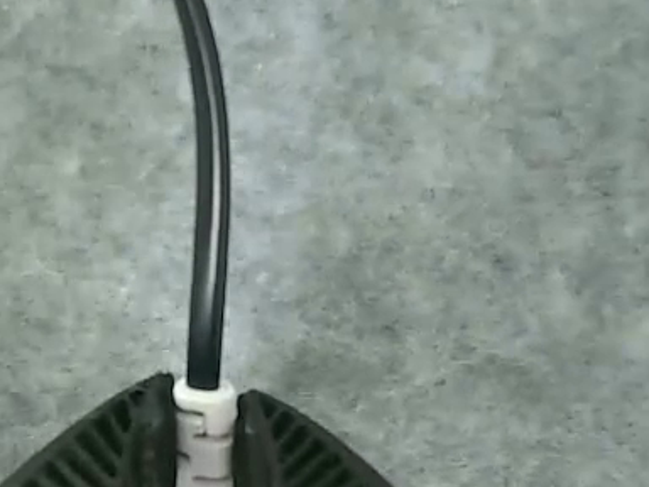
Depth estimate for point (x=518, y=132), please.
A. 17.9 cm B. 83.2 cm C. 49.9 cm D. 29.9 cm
A. 17.9 cm
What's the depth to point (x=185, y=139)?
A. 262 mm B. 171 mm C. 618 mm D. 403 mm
B. 171 mm
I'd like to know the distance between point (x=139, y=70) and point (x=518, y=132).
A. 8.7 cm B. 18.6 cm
A. 8.7 cm
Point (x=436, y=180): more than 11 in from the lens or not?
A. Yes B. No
B. No
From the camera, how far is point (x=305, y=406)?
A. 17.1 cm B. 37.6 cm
A. 17.1 cm
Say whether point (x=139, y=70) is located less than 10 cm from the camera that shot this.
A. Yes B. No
B. No
